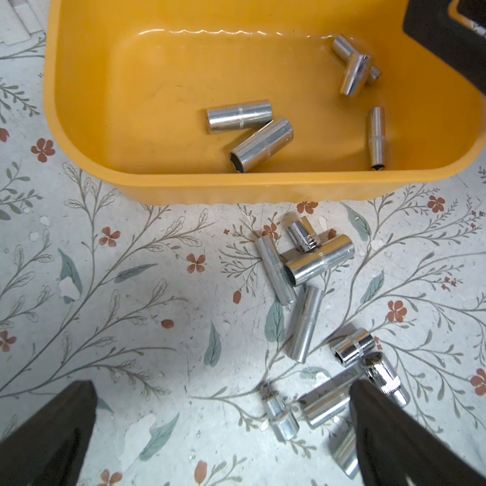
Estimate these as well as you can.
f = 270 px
sensor-to-metal socket at (326, 257) distance: 7.4 in.
lateral correction for the yellow box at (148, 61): Left.
the yellow box camera distance: 8.3 in.
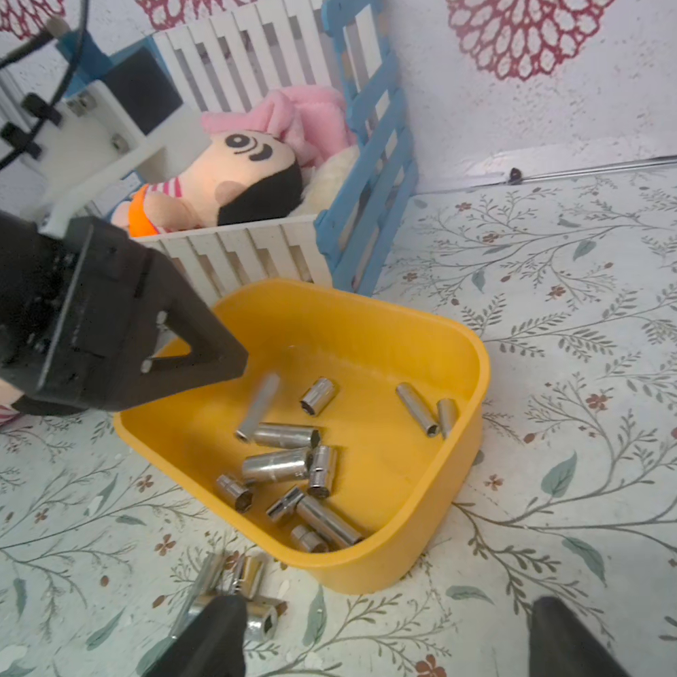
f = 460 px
sensor-to-storage box at (310, 332) distance: 15.4 in.
lateral correction for the storage box at (310, 332): Left.
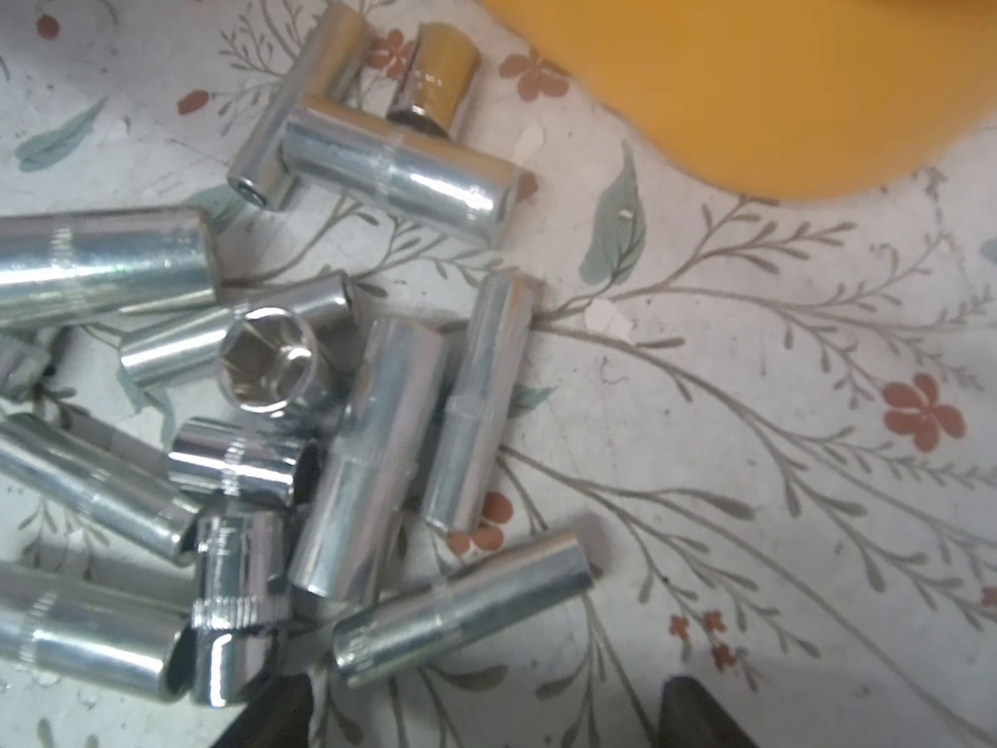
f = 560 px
sensor-to-metal socket at (81, 630) distance: 3.9 in.
lateral correction for the metal socket at (81, 630): Left.
